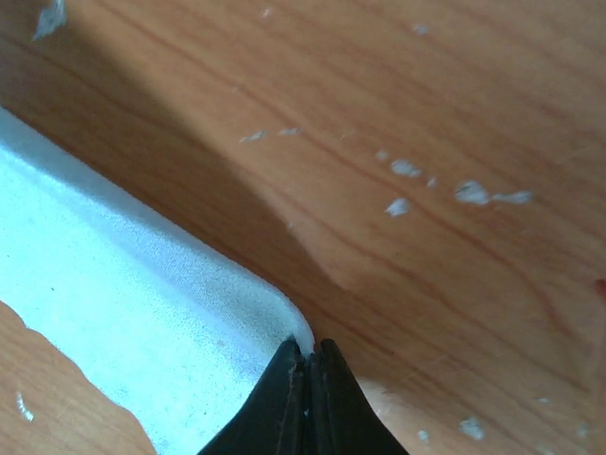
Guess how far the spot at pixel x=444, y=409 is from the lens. 9.5 centimetres
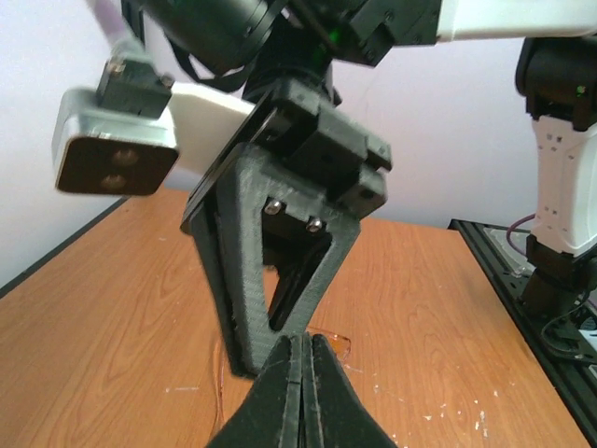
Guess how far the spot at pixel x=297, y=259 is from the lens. 17.4 centimetres
